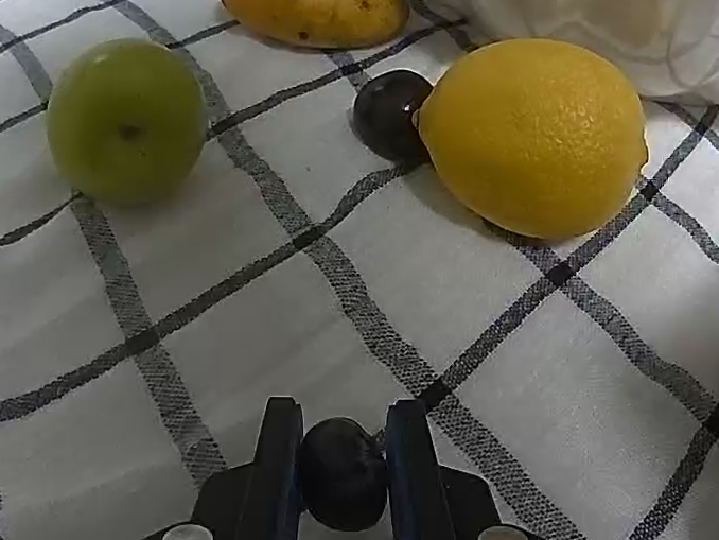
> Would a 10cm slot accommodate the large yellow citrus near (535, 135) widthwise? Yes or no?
yes
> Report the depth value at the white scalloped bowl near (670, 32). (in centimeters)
It's 17.2cm away.
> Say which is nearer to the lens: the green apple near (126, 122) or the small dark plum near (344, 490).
The closer one is the small dark plum.
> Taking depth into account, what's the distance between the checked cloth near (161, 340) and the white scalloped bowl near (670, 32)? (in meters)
The distance is about 0.171m.
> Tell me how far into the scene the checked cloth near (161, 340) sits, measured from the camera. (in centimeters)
Its depth is about 16.1cm.
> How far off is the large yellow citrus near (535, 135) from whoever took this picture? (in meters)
Somewhere near 0.154m.
